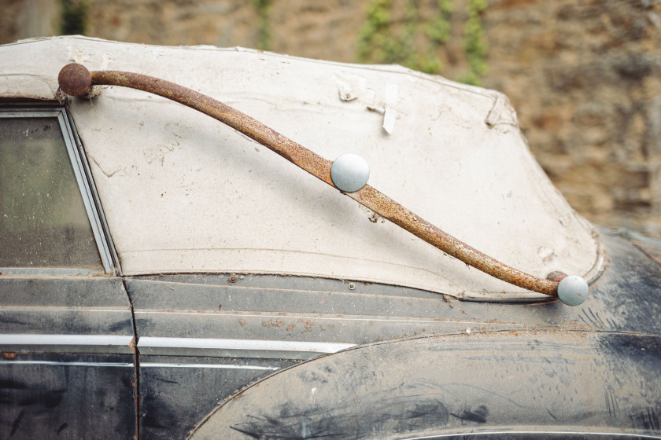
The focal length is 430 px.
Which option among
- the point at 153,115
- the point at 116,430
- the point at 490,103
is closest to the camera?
the point at 116,430

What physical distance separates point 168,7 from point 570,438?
6938 mm

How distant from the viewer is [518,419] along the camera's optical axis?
1337mm

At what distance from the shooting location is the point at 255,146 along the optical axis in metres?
1.60

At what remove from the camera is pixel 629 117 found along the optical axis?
445cm

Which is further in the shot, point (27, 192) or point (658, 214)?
point (658, 214)

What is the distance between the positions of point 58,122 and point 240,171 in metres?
0.67

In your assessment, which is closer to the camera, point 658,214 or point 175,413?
point 175,413

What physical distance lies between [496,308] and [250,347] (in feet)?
2.83

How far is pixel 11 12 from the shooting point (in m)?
5.94

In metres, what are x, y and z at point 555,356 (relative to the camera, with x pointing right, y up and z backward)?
(0.74, -0.45, -1.41)

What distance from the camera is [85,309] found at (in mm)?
1403

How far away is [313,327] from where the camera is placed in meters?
1.41

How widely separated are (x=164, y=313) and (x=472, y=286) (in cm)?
107

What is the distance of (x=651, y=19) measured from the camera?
4.22 meters

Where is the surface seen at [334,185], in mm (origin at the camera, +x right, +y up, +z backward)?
(14, 114, -1398)

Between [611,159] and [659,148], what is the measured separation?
16.6 inches

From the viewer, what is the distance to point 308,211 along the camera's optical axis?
5.14 ft

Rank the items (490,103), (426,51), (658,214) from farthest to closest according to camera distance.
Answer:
(426,51), (658,214), (490,103)

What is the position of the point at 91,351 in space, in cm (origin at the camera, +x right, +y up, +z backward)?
(-76, -42, -137)

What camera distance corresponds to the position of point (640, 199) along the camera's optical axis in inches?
178

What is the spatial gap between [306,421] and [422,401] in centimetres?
36

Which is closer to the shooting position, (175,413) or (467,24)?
(175,413)
